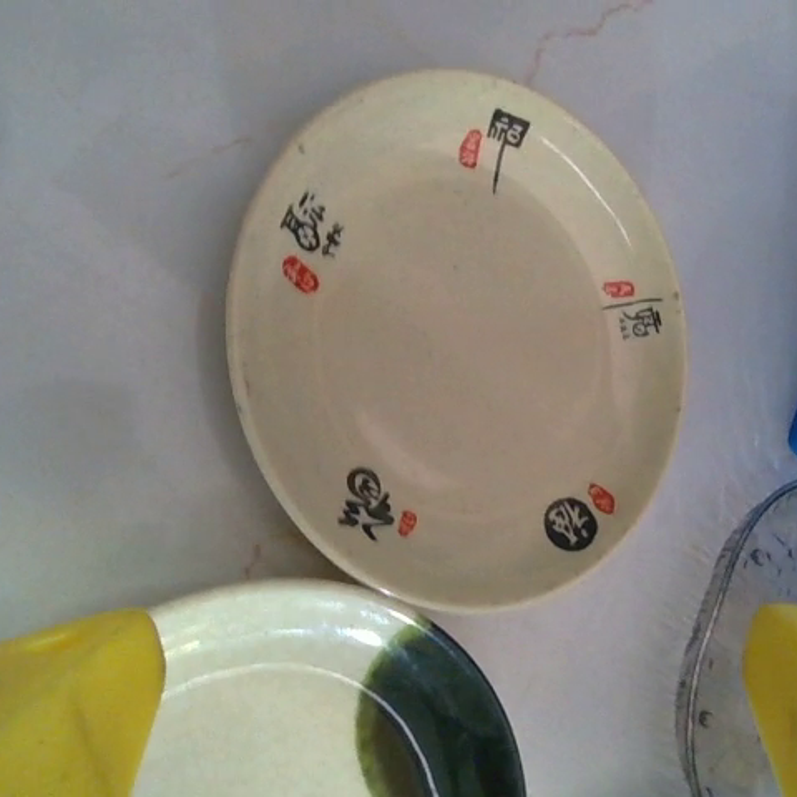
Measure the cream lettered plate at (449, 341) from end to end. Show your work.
Physical size ≈ 14.6 cm
Endpoints: (418, 73), (494, 609)
Apparent size = √((494 − 418)² + (609 − 73)²) = 541 px
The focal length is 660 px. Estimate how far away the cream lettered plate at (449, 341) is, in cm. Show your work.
Distance = focal length × physical size ÷ apparent size = 660 × 14.6 ÷ 541 = 17.8 cm
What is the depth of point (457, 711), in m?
0.17
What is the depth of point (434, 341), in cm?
18.8
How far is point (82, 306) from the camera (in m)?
0.15
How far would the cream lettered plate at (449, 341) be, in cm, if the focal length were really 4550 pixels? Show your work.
Distance = focal length × physical size ÷ apparent size = 4550 × 14.6 ÷ 541 = 122.8 cm
